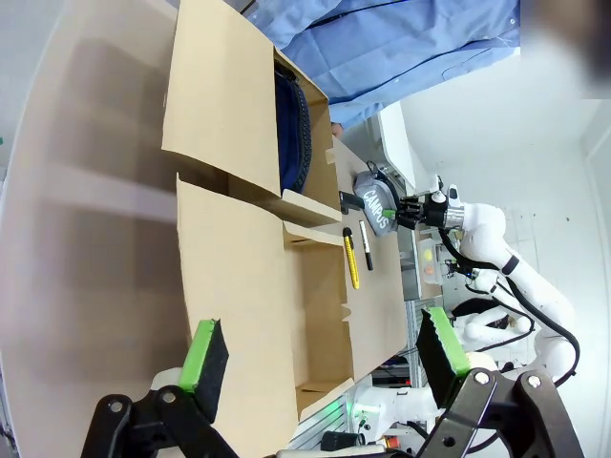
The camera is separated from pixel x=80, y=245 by 262 mm.
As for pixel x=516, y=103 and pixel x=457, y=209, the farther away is pixel x=516, y=103.
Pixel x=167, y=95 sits 244 mm from the camera.
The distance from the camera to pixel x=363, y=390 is 1045 mm.
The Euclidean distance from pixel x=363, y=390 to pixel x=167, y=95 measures 1058 mm.
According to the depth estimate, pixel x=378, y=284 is 957 mm from the camera.
